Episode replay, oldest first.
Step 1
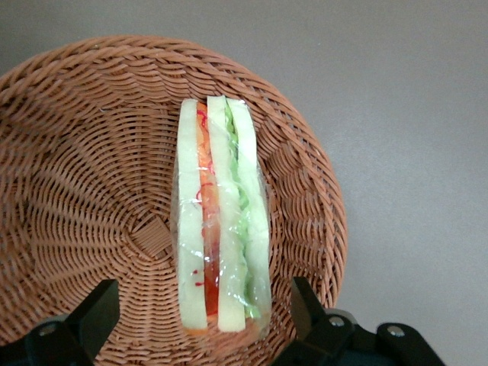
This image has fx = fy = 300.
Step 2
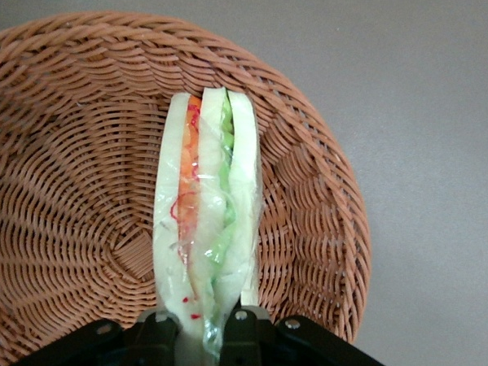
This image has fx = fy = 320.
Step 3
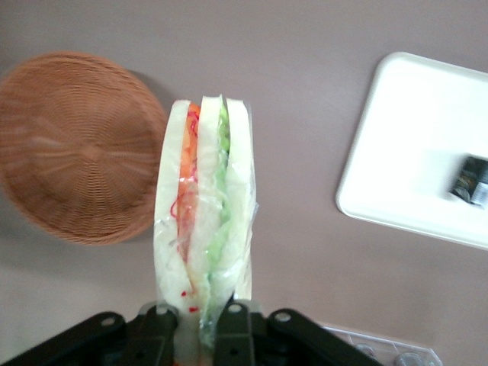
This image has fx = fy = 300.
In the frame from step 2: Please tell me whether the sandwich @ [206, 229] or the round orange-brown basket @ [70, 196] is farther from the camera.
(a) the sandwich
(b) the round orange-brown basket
(b) the round orange-brown basket
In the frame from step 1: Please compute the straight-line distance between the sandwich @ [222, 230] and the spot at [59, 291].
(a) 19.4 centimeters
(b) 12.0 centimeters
(a) 19.4 centimeters
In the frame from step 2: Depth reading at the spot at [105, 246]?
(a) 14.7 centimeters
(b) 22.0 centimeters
(b) 22.0 centimeters
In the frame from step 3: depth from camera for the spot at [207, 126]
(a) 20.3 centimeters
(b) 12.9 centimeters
(b) 12.9 centimeters
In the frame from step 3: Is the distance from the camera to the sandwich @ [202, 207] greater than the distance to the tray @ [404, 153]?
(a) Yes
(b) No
(b) No
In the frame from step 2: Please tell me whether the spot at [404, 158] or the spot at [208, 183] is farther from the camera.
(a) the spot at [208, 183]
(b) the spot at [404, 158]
(b) the spot at [404, 158]
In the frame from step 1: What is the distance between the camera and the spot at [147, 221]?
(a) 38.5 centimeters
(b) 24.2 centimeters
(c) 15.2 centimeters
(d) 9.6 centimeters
(b) 24.2 centimeters
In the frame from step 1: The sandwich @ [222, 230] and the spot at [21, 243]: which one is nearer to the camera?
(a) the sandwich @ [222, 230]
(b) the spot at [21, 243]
(a) the sandwich @ [222, 230]
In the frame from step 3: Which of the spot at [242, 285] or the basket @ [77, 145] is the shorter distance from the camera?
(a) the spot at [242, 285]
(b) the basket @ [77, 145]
(a) the spot at [242, 285]
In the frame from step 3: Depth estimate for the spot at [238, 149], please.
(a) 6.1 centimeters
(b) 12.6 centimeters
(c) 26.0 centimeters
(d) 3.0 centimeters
(b) 12.6 centimeters
